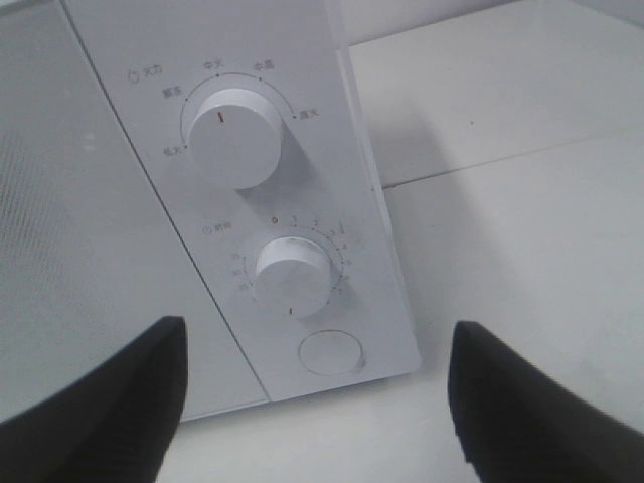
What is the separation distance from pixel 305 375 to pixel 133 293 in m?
0.106

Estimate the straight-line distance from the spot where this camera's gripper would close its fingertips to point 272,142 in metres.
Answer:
0.103

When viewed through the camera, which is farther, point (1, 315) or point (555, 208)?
point (555, 208)

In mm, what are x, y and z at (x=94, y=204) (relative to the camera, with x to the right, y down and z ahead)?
(-104, -8, 230)

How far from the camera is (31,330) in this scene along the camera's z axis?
0.268 metres

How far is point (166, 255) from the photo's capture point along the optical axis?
24.5 cm

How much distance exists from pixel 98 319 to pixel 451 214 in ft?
0.969

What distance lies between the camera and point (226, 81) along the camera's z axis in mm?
201

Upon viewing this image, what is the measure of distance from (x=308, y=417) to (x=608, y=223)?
25.6cm

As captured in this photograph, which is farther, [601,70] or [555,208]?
[601,70]

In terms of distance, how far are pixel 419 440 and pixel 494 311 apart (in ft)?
0.340

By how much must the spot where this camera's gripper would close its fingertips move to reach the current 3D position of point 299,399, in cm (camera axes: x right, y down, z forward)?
(-1.5, 8.2, 20.2)

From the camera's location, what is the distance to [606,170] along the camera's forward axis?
0.428 m

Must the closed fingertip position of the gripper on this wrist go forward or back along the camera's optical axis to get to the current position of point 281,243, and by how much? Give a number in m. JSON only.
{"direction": "forward", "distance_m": 0.117}

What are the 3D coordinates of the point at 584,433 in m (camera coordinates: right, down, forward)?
(0.040, 0.032, 0.077)

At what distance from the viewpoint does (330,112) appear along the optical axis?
209mm

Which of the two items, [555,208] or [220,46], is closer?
[220,46]

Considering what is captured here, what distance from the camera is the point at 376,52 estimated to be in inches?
36.74

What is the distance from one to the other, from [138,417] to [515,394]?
6.6cm

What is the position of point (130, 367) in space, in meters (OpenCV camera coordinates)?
(-0.033, 0.025, 0.087)

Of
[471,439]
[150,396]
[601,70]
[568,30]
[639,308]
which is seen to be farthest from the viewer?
[568,30]

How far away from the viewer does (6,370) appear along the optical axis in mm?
282

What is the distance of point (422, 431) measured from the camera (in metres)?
0.277

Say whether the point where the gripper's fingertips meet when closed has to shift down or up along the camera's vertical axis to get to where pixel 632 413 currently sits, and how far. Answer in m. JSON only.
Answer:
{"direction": "down", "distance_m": 0.062}

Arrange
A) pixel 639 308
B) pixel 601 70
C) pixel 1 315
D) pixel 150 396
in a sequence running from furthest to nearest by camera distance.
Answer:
pixel 601 70 > pixel 639 308 > pixel 1 315 > pixel 150 396

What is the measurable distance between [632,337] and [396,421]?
140 mm

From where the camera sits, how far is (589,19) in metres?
0.757
